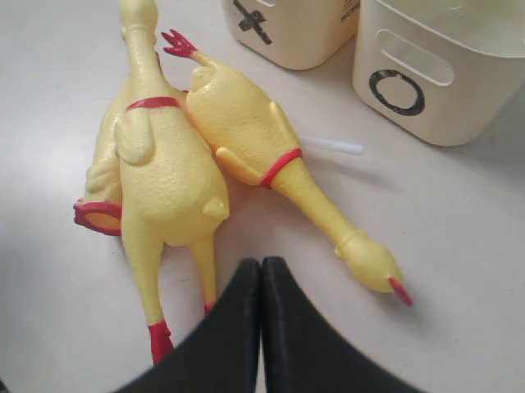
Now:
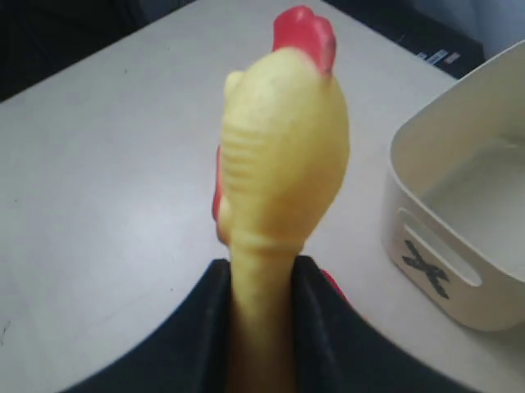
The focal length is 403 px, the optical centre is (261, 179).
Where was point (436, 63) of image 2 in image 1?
out of view
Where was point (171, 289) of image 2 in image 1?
[58, 88]
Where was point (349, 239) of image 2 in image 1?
[207, 35]
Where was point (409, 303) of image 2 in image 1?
[252, 67]
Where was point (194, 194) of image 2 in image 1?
[71, 22]
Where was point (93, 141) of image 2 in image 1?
out of view
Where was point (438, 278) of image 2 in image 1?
[261, 26]
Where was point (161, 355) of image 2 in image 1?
on the gripper
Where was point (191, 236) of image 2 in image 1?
[72, 51]
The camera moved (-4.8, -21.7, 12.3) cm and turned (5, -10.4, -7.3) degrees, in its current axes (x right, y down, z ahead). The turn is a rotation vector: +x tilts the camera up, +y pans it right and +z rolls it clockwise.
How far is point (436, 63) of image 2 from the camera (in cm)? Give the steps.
Match in image 1: out of view, so can't triangulate
Estimated depth ≈ 85.7 cm
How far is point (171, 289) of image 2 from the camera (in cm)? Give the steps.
Match in image 1: (58, 88)
Lens distortion: small
Without the rotation = (58, 88) rotated by (-5, 10.4, 7.3) degrees = (155, 111)
Parallax in y = 111 - 289 = -178 px
Pixels from centre = 111 - 179 = -68 px
Depth = (focal length · move down - pixels from centre · move ahead) / parallax = (403 · (-21.7) - (-68) · 12.3) / (-178) = (-8745.1 - (-836.4)) / (-178) = -7908.7 / (-178) = 44.4 cm
